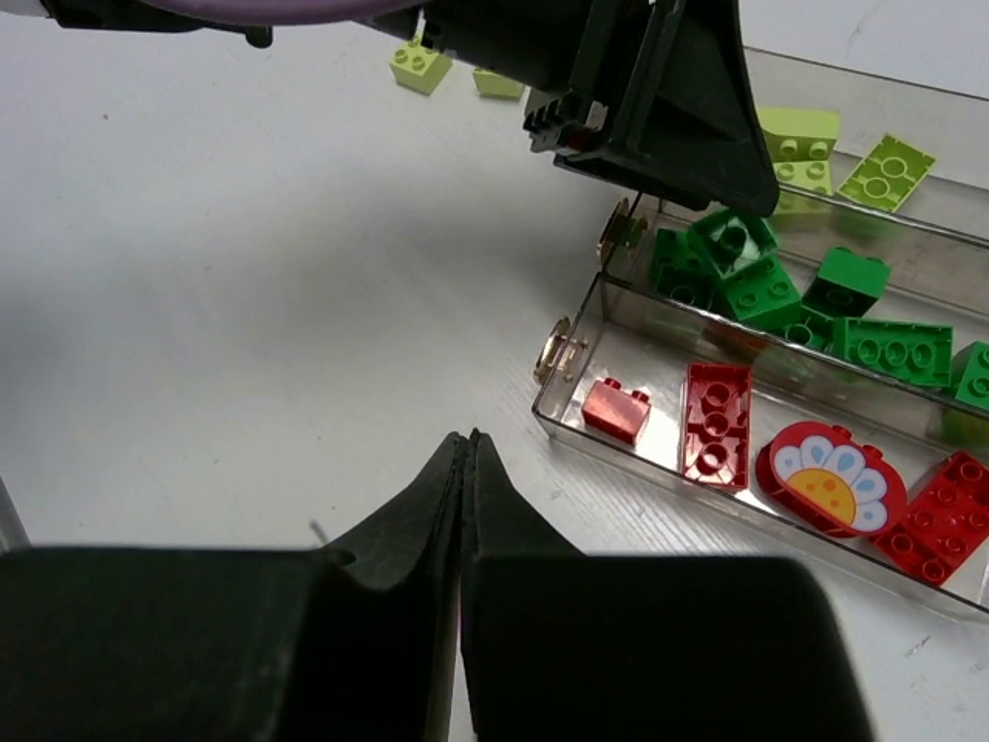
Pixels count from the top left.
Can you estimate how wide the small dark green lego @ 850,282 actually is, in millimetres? Probably around 32 millimetres.
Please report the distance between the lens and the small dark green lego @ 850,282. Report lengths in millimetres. It's roughly 309 millimetres from the lens.
